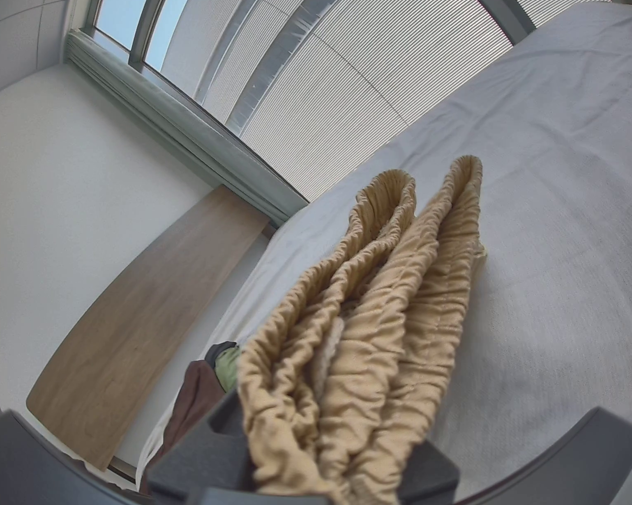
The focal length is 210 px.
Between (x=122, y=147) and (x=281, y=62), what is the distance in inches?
42.02

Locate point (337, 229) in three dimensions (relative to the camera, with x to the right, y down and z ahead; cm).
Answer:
(5.6, -5.9, 55.3)

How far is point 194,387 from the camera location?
387 mm

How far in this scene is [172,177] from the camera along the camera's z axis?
1079 millimetres

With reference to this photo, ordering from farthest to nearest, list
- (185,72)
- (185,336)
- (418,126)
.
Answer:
(185,72)
(185,336)
(418,126)

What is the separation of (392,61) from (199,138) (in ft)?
3.380

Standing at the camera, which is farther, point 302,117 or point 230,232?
point 230,232

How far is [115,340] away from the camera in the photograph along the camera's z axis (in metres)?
0.582

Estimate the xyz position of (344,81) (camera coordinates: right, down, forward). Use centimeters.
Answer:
(13.9, -75.2, 77.8)

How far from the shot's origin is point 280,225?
4.289 feet

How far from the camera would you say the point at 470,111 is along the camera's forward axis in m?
0.385

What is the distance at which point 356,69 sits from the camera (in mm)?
729

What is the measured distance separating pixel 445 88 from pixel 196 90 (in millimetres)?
1342

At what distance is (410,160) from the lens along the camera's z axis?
0.476 metres

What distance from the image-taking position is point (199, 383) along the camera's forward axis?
38.7 centimetres

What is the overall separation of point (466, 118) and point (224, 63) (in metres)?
1.184

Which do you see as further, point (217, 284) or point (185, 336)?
point (217, 284)

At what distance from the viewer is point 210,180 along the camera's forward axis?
120.0 cm

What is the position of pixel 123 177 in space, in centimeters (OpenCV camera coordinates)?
(-106.2, -40.9, 86.5)

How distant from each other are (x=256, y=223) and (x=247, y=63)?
0.894 meters

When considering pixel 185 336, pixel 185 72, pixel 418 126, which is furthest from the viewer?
pixel 185 72

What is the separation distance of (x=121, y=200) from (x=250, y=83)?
915 mm
